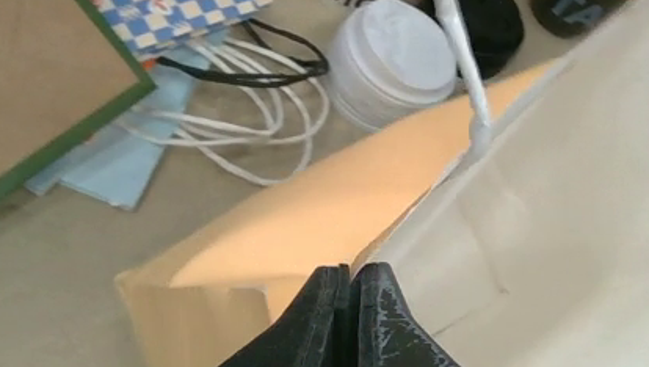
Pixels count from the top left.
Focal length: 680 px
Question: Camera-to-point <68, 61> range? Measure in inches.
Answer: Estimated at 15in.

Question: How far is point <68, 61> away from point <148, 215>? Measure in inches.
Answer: The distance is about 4in.

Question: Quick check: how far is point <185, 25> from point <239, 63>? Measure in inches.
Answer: Close to 2in.

